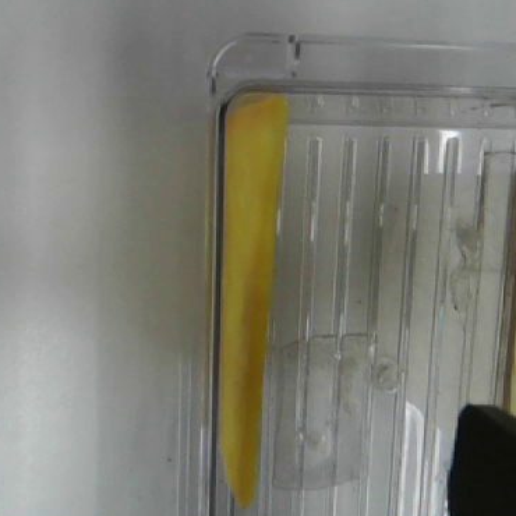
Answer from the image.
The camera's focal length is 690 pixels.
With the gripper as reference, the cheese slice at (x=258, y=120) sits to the right.
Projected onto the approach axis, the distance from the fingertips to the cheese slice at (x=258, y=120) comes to 4 cm.
